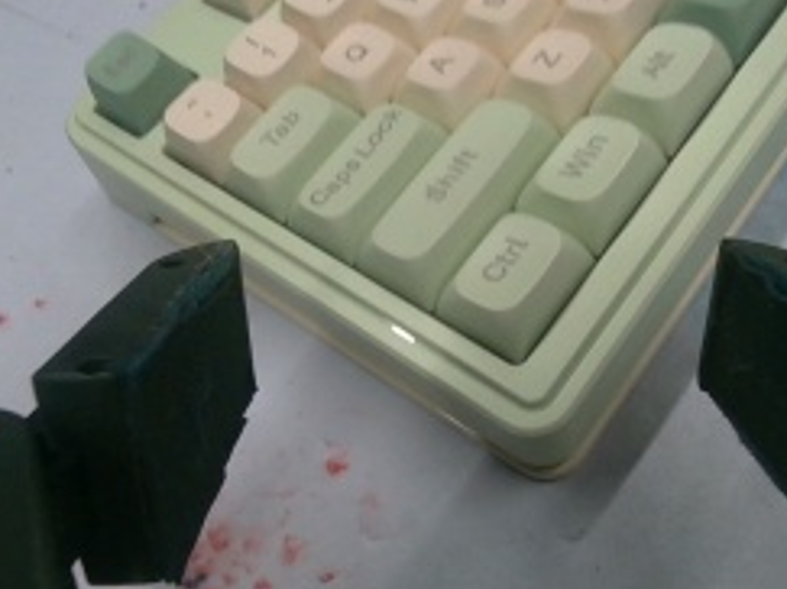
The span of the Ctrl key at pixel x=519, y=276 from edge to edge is 1.6 centimetres.
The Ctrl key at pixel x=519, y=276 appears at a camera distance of 11.3 centimetres.
